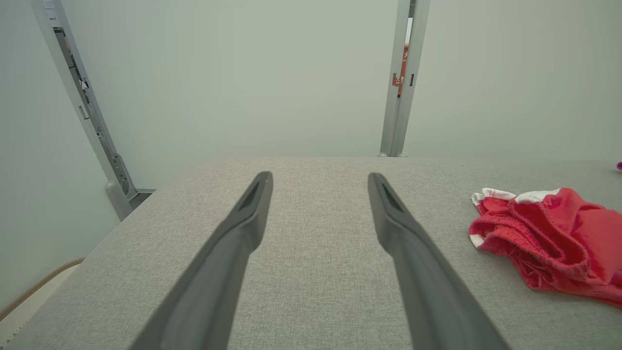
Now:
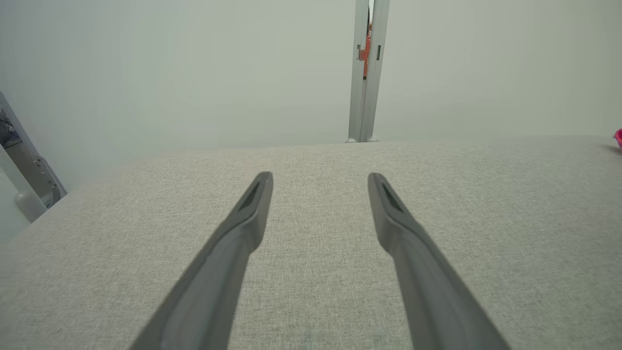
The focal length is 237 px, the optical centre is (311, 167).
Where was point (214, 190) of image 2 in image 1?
[283, 187]
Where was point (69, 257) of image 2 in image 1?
[187, 225]
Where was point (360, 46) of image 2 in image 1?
[396, 74]
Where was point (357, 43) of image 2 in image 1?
[393, 72]
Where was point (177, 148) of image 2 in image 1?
[230, 154]
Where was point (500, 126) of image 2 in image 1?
[526, 149]
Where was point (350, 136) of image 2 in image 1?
[381, 151]
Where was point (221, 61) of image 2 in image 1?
[276, 83]
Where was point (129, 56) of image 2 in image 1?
[202, 77]
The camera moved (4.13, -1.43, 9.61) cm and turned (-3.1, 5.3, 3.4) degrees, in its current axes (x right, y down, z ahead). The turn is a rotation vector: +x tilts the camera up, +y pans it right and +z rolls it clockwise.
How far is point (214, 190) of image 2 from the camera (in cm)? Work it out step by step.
Match in image 1: (283, 187)
Lens distortion: small
Corrected for the turn = (283, 187) rotated by (3.1, -5.3, -3.4) degrees = (261, 177)
Shift in x = 261 − 214 = 47 px
Pixels from centre = 261 − 311 = -50 px
Depth = (focal length × move right − pixels from centre × move ahead) / shift = (237 × 4.13 − (-50) × 9.61) / 47 = (978.81 − (-480.5)) / 47 = 1459.31 / 47 = 31.0 cm
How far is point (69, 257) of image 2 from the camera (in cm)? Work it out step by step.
Match in image 1: (187, 225)
Lens distortion: too large to triangulate
Estimated depth ≈ 22.4 cm
